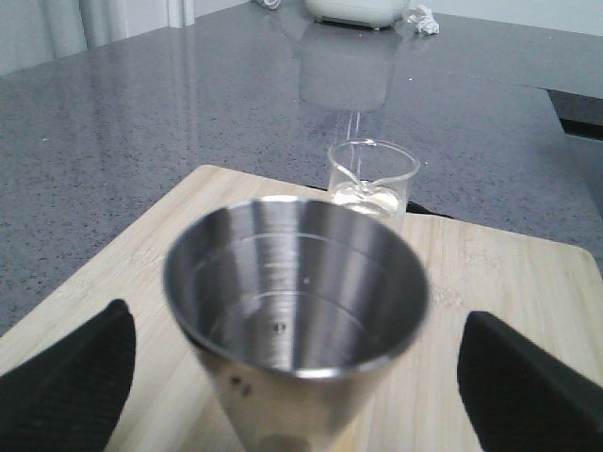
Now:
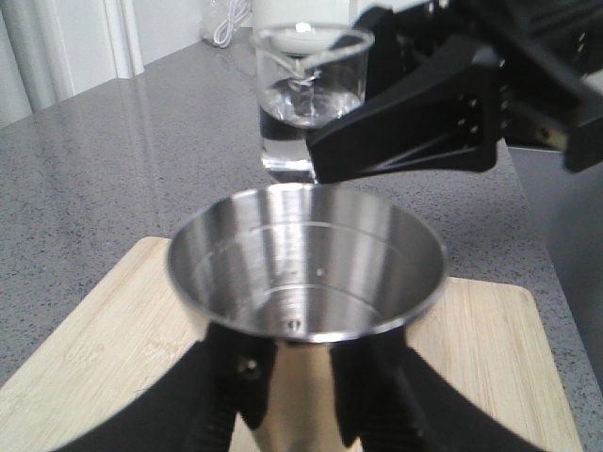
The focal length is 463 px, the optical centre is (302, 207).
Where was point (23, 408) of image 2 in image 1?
[94, 293]
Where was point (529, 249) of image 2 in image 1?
[586, 219]
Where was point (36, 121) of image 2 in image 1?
[91, 56]
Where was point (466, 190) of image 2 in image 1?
[521, 161]
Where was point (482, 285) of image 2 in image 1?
[542, 242]
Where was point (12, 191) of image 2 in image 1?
[71, 115]
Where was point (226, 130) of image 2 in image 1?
[276, 83]
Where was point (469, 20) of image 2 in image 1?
out of view
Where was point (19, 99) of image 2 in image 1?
[75, 33]
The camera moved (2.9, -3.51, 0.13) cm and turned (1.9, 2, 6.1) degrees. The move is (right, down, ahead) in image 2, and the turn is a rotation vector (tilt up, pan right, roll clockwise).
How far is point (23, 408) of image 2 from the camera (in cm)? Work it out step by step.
Match in image 1: (94, 293)
Lens distortion: small
Without the rotation = (94, 293) rotated by (-1.9, -2, -6.1) degrees = (84, 334)
Shift in y = 334 - 408 = -74 px
Pixels from centre = 334 - 207 = 127 px
Depth = (focal length * move down - pixels from centre * move ahead) / shift = (463 * (-3.51) - 127 * 0.13) / (-74) = (-1625.13 - 16.51) / (-74) = -1641.64 / (-74) = 22.2 cm
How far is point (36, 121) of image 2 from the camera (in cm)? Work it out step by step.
Match in image 1: (91, 56)
Lens distortion: small
Without the rotation = (91, 56) rotated by (-1.9, -2, -6.1) degrees = (59, 95)
Shift in y = 95 - 121 = -26 px
Pixels from centre = 95 - 207 = -112 px
Depth = (focal length * move down - pixels from centre * move ahead) / shift = (463 * (-3.51) - (-112) * 0.13) / (-26) = (-1625.13 - (-14.56)) / (-26) = -1610.57 / (-26) = 61.9 cm
